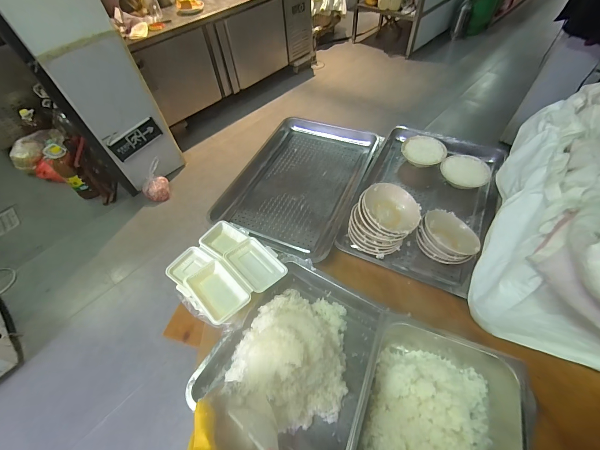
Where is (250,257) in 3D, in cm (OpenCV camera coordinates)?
(-13.3, 8.5, 73.6)

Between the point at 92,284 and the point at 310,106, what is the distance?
2268mm

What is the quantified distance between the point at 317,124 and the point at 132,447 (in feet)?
5.18

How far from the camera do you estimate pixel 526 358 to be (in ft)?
2.03

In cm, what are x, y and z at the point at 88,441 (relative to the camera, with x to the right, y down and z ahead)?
(-93.7, 95.5, 121.1)

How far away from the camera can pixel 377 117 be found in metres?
2.52

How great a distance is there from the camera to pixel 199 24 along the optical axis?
2072mm

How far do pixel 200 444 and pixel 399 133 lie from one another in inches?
42.15

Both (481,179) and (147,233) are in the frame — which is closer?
(481,179)

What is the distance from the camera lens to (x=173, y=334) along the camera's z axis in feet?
3.30

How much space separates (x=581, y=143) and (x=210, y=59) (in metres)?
2.46

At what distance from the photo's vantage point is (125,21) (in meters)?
1.86

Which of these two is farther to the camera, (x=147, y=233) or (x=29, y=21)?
(x=147, y=233)

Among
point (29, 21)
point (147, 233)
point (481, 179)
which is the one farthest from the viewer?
point (147, 233)

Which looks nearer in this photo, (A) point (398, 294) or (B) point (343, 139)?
(A) point (398, 294)

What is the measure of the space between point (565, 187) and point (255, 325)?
677 mm

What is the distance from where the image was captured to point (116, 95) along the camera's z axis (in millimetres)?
1644

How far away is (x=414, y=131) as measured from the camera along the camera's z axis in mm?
1046

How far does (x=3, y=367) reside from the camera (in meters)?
1.36

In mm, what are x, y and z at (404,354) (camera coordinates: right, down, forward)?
(236, 294, 632)

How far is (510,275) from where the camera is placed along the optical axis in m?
0.52

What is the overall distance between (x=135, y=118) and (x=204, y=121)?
815 mm

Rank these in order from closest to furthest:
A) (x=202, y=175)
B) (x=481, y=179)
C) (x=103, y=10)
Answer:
(x=481, y=179)
(x=103, y=10)
(x=202, y=175)
